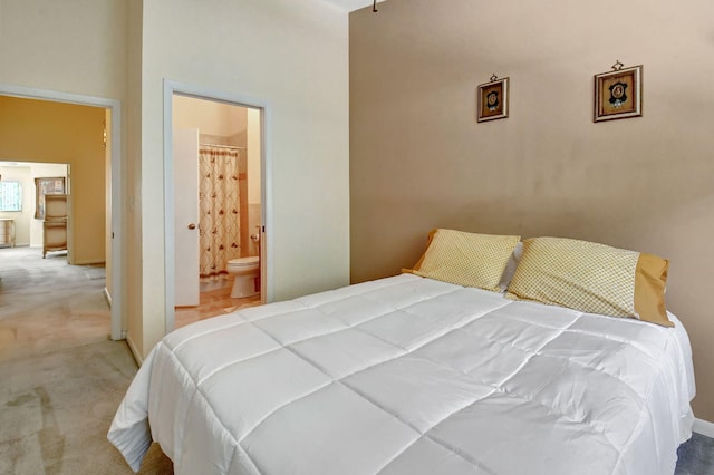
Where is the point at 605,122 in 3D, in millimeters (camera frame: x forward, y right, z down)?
(2129, 1465, -682)

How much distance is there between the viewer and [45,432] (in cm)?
187

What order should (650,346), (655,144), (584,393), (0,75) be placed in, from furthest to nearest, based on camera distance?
(0,75)
(655,144)
(650,346)
(584,393)

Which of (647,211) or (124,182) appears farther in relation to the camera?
(124,182)

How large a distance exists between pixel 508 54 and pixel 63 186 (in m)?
10.6

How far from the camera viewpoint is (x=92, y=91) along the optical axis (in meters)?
2.95

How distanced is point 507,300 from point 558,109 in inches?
50.6

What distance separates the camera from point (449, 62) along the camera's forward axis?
9.34ft

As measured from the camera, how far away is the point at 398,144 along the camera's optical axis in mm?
3217

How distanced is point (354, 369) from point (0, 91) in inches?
131

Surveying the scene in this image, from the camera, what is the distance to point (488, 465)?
712 mm

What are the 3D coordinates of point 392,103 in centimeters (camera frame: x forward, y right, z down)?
(325, 32, -121)

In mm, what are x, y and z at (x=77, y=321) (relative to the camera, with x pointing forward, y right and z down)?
(3688, -2858, 861)

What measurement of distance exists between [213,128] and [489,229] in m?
4.59

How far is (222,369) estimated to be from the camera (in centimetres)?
114

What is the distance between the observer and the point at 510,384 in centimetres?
108

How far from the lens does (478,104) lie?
2664 millimetres

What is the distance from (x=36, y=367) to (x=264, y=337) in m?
2.40

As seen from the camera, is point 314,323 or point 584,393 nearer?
point 584,393

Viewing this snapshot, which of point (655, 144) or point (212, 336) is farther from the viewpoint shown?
point (655, 144)

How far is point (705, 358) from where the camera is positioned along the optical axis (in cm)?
190

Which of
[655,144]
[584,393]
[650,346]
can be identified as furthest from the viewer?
[655,144]

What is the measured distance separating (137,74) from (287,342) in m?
2.33
